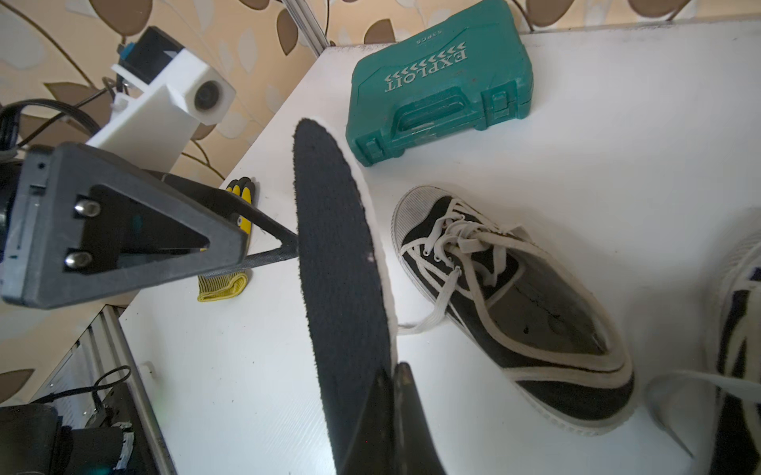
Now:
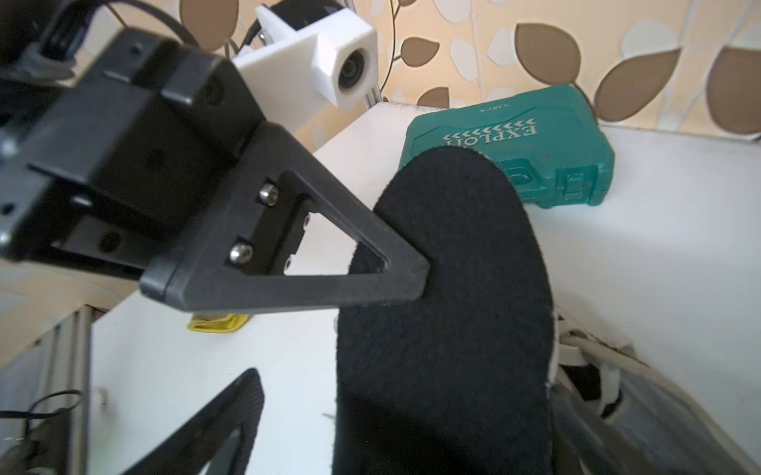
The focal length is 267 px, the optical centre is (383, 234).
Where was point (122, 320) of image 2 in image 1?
[141, 309]
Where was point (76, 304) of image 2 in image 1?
[99, 306]
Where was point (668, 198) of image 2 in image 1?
[583, 98]
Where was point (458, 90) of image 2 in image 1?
[400, 19]
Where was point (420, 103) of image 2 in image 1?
[366, 42]
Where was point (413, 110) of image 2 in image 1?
[360, 51]
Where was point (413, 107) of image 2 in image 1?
[360, 47]
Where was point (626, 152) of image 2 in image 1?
[554, 57]
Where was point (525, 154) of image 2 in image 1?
[456, 82]
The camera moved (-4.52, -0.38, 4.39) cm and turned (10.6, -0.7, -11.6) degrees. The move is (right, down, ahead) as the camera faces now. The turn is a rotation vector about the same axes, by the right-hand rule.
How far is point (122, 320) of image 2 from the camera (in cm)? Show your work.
Same point in image 1: (141, 309)
Lens distortion: small
Without the rotation = (141, 309) rotated by (-10.6, 0.7, 11.6) degrees = (118, 310)
Shift in y = 310 - 320 = -10 px
Pixels from centre = 310 - 234 = 76 px
Depth = (focal length * move down - pixels from centre * move ahead) / shift = (267 * (-0.38) - 76 * 4.39) / (-10) = (-101.46 - 333.64) / (-10) = -435.1 / (-10) = 43.5 cm
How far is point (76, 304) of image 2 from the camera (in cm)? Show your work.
Same point in image 1: (99, 306)
Lens distortion: small
Without the rotation = (99, 306) rotated by (-10.6, 0.7, 11.6) degrees = (78, 298)
Shift in y = 298 - 304 = -6 px, too small to triangulate
Estimated depth ≈ 48.3 cm
